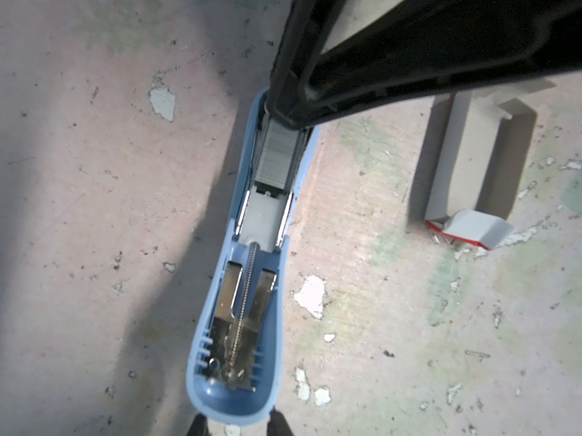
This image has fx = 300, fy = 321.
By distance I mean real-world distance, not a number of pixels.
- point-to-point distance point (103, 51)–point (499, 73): 12.4cm
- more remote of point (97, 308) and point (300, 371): Point (300, 371)
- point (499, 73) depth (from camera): 7.5cm
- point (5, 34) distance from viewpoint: 10.1cm
